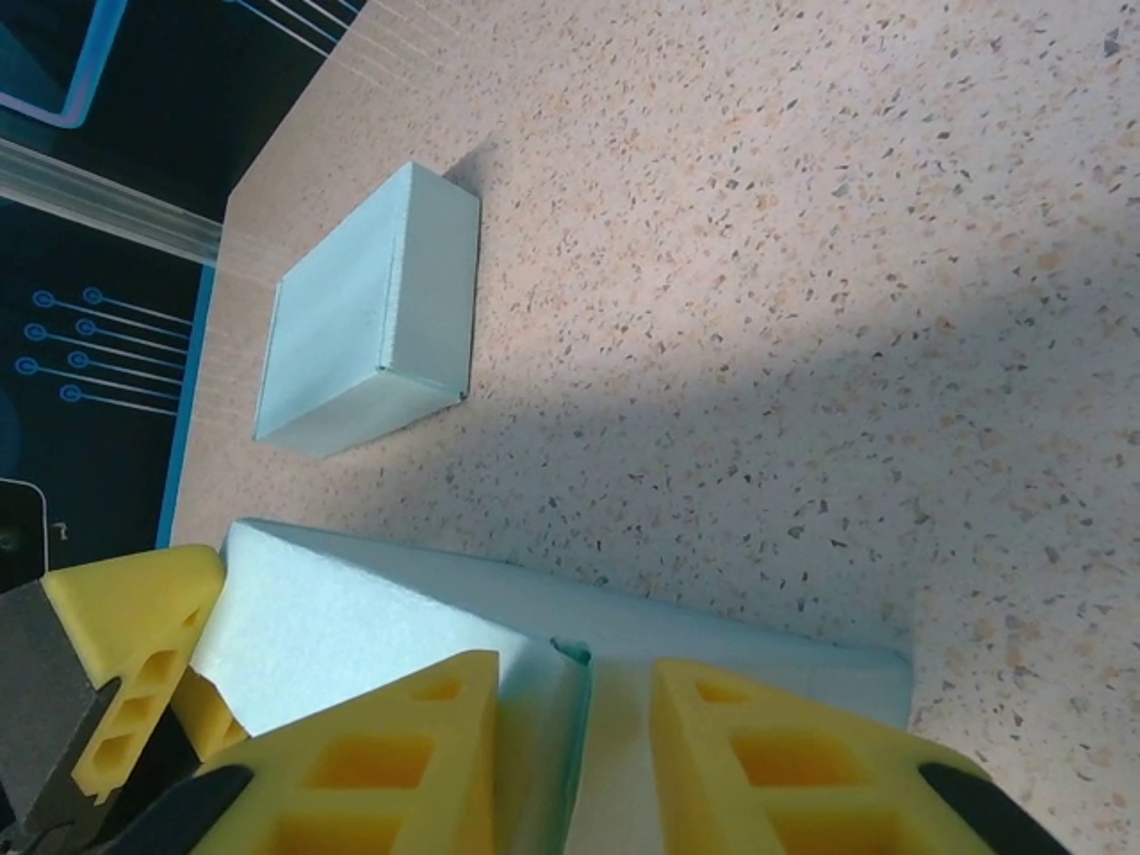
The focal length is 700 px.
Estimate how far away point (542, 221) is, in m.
0.298
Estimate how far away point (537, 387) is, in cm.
27.6
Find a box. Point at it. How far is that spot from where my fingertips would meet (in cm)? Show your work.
Where the fingertips would meet: pixel (583, 693), depth ≈ 9.3 cm
Box: pixel (366, 330), depth ≈ 30.5 cm
Forward = object depth - fingertip depth = 30.5 - 9.3 = 21.2 cm
Right of the fingertips ≈ -9.2 cm
Down from the fingertips ≈ -8.0 cm
Total distance = √(forward² + right² + down²) = √(21.2² + (-9.2)² + (-8.0)²) = 24.5 cm
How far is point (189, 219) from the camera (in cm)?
78.1
